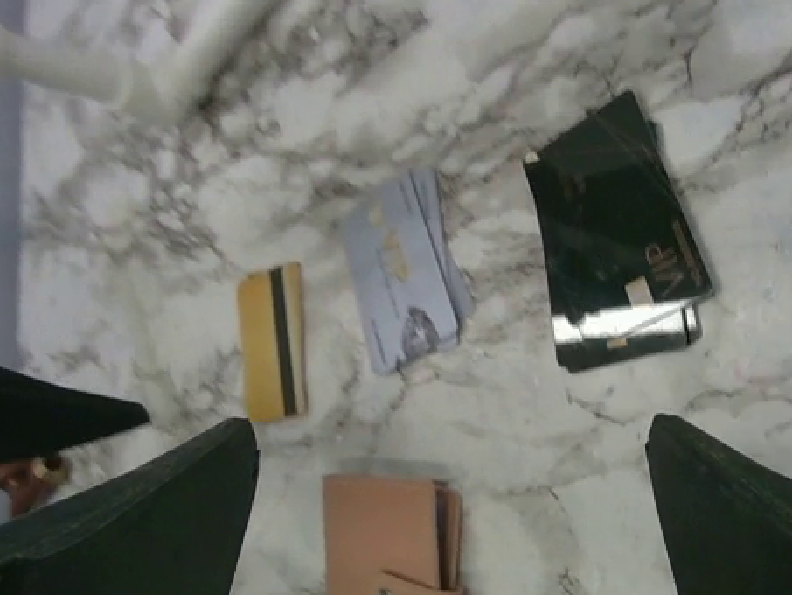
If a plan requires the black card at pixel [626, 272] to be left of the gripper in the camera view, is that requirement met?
no
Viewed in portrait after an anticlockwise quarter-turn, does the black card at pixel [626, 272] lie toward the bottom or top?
top
